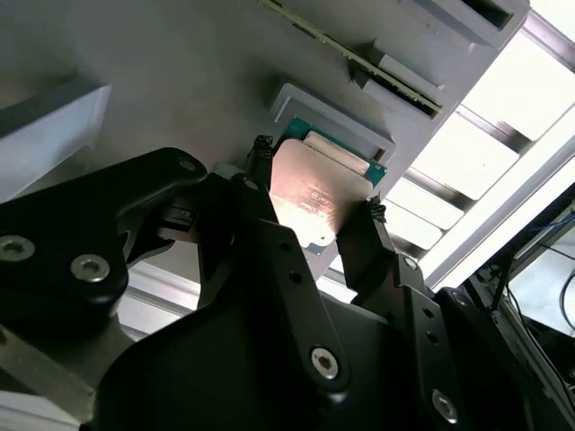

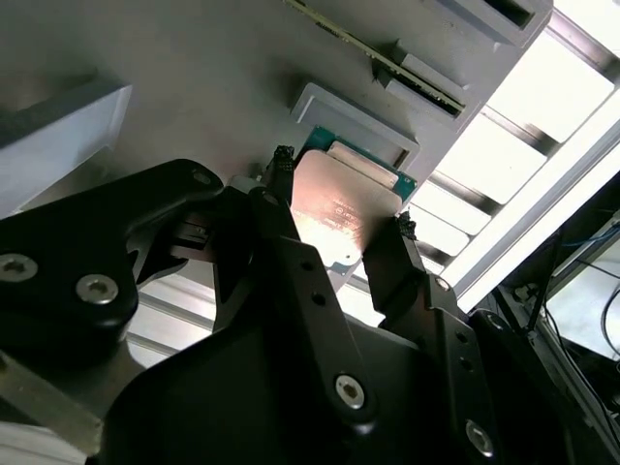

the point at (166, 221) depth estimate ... 0.095m.
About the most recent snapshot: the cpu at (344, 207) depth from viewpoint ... 0.145m.
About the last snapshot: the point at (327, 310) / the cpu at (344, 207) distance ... 0.072m.
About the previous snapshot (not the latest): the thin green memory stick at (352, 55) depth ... 0.131m.
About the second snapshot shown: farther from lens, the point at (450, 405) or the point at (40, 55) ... The point at (40, 55).
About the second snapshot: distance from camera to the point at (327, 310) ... 0.077m.
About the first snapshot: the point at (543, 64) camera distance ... 0.157m.
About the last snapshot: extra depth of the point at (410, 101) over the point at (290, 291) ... 0.073m.
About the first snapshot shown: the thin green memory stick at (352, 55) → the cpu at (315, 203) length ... 0.058m.
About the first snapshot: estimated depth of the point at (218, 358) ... 0.063m.
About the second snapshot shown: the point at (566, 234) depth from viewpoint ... 1.065m.
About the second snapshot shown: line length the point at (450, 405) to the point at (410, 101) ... 0.116m.
